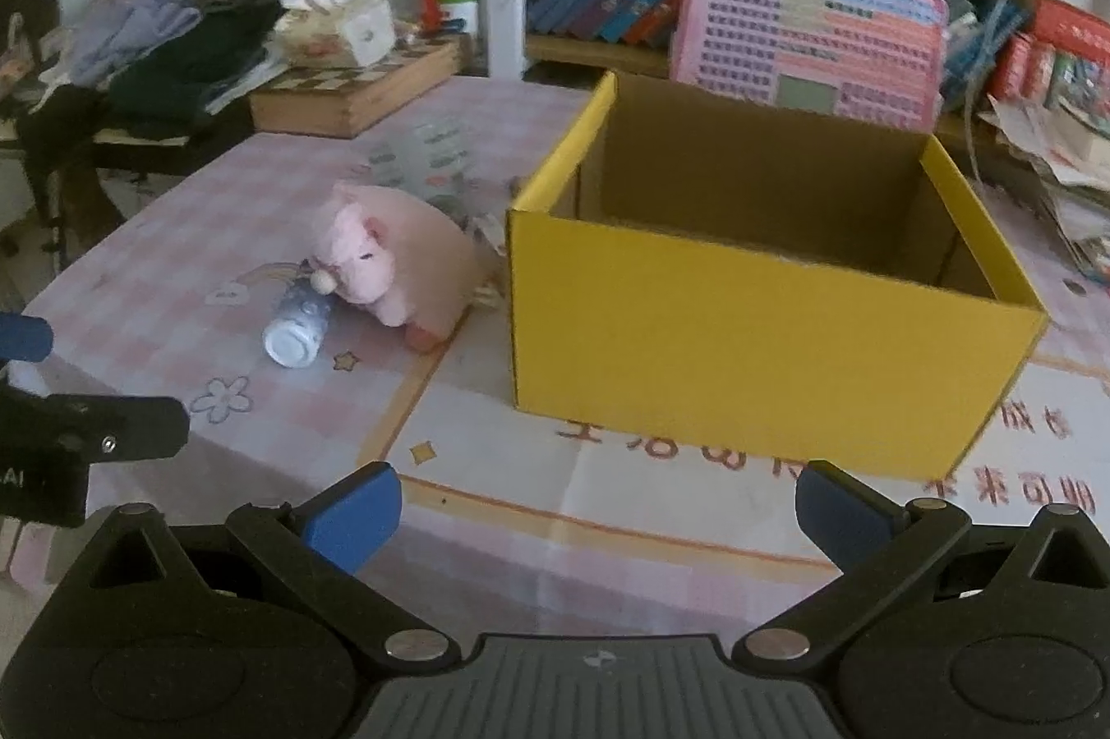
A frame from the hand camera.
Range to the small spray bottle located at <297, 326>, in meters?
0.317m
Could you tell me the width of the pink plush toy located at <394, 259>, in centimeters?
6.9cm
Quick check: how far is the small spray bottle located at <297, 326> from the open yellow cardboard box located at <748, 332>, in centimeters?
23.9cm
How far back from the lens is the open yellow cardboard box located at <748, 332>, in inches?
10.1in
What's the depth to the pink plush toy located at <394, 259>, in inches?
12.1in
